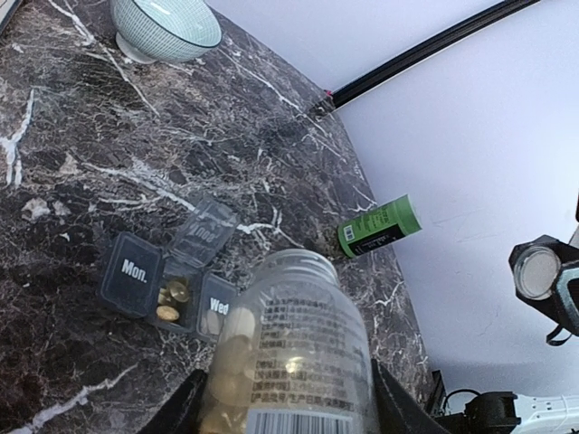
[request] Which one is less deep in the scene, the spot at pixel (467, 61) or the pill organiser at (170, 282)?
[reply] the pill organiser at (170, 282)
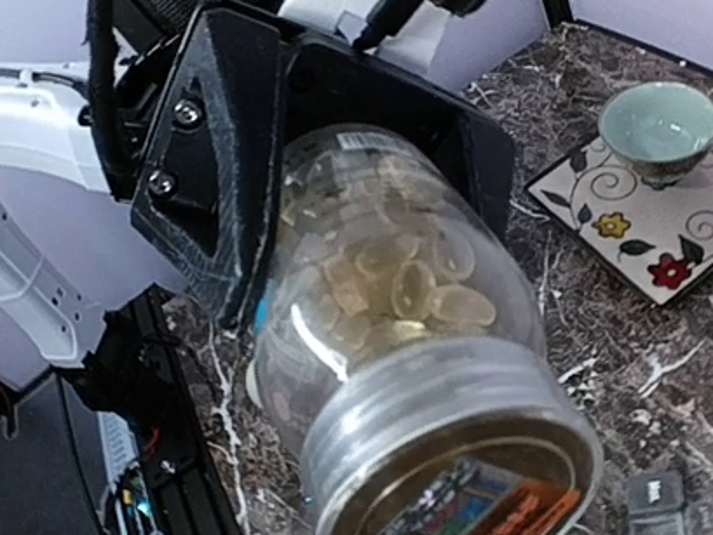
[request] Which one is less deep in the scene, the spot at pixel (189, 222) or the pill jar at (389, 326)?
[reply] the pill jar at (389, 326)
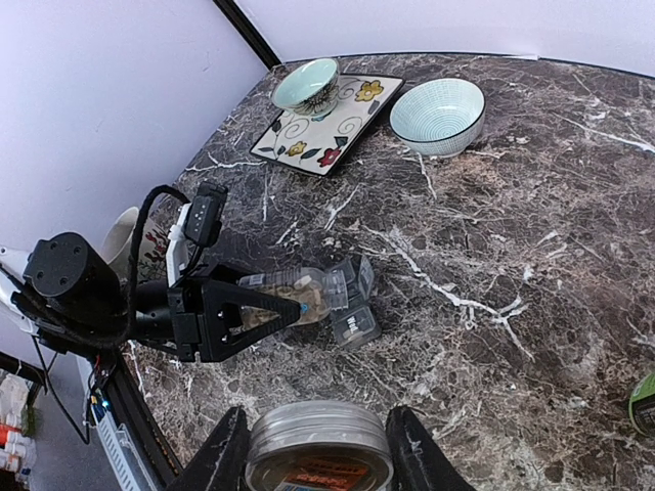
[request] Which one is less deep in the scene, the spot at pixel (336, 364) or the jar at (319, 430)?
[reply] the jar at (319, 430)
